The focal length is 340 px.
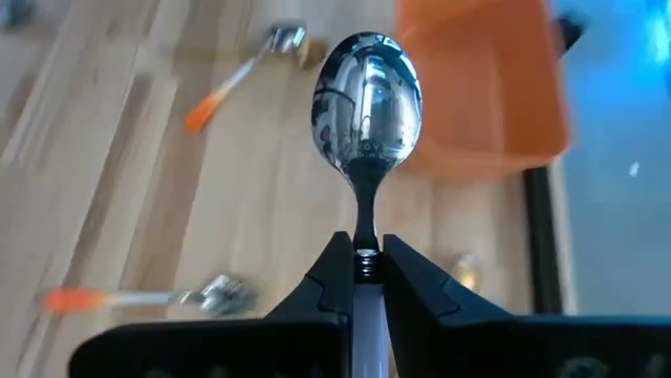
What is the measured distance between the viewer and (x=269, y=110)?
0.339 m

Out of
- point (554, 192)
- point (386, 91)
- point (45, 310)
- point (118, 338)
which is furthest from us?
point (554, 192)

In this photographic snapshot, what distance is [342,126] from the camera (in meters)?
0.103

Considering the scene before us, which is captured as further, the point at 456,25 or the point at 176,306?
the point at 456,25

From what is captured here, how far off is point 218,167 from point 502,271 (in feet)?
0.921

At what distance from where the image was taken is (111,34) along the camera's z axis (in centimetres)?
34.9

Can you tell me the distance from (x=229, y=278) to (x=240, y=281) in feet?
0.033

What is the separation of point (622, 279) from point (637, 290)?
0.017 meters

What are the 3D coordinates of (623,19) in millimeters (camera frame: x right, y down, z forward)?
(344, -208, 413)

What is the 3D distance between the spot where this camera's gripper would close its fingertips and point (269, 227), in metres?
0.212

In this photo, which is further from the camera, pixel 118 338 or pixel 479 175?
pixel 479 175

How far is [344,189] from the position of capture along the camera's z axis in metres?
0.322

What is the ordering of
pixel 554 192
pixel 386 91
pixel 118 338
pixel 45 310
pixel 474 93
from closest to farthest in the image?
pixel 118 338 < pixel 386 91 < pixel 45 310 < pixel 554 192 < pixel 474 93

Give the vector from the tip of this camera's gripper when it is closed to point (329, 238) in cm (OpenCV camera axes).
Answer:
(-2.2, 2.6, 19.9)

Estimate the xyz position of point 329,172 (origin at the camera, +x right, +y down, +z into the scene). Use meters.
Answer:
(-0.012, -0.016, 0.326)

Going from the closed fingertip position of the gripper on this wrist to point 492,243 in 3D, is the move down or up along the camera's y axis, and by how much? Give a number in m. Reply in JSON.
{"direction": "down", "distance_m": 0.032}

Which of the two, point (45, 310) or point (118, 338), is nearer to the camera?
point (118, 338)

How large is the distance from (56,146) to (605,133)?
55.0 cm

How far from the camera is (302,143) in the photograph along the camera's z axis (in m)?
0.332

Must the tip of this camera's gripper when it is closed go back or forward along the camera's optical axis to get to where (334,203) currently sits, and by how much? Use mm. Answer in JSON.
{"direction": "forward", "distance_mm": 209}

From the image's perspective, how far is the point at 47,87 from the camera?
0.325m

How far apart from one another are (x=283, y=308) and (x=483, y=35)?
41.0 cm

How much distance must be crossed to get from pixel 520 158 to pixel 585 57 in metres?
0.226

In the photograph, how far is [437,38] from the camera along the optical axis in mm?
378

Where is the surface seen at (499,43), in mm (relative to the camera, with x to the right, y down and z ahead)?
(173, -160, 371)

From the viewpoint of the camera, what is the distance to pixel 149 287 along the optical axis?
0.928 ft

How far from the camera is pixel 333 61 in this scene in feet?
0.359
